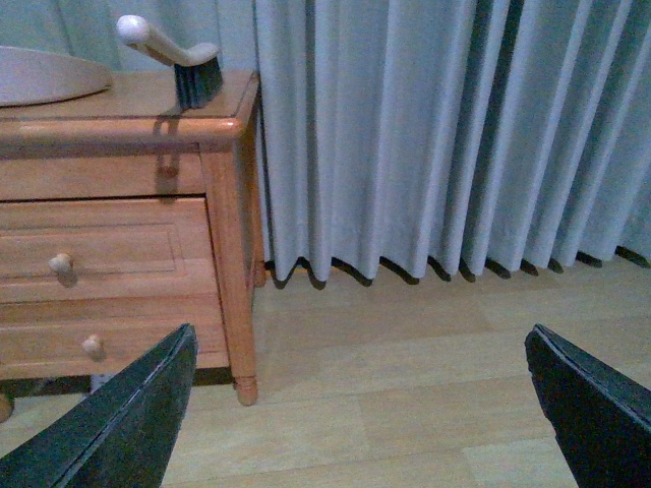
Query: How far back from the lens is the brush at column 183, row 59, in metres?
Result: Maybe 0.456 metres.
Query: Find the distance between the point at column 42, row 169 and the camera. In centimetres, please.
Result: 46.0 centimetres or so.
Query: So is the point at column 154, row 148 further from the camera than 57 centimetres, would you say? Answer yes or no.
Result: No
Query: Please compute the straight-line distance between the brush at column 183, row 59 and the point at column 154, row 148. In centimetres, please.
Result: Best guess: 10.7 centimetres.
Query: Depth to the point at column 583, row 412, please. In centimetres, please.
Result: The depth is 8.1 centimetres.
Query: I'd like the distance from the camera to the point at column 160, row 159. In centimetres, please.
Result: Depth: 46.7 centimetres.
